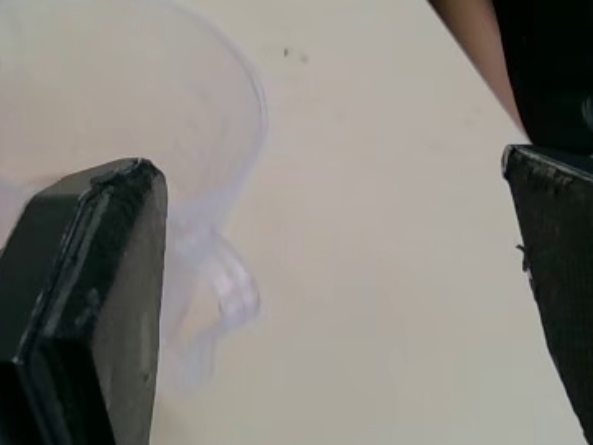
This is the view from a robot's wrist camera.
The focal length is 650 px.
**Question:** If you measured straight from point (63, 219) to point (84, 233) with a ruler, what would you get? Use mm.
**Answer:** roughly 3mm

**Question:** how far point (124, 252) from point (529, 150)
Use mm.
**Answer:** I'd say 61mm.

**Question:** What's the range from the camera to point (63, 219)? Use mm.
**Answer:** Close to 67mm.

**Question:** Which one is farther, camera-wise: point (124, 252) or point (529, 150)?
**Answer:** It would be point (529, 150).

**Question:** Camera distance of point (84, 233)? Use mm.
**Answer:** Depth: 66mm.

